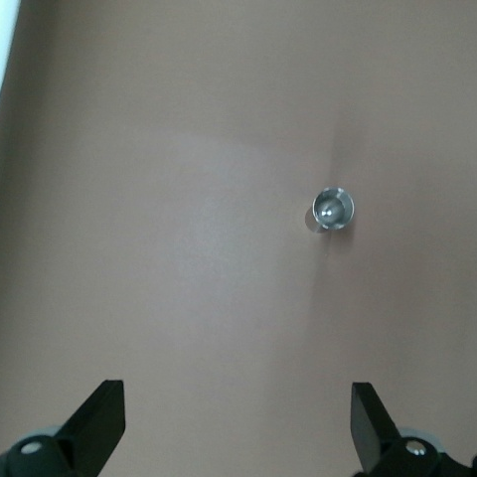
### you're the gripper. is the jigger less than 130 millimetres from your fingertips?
no

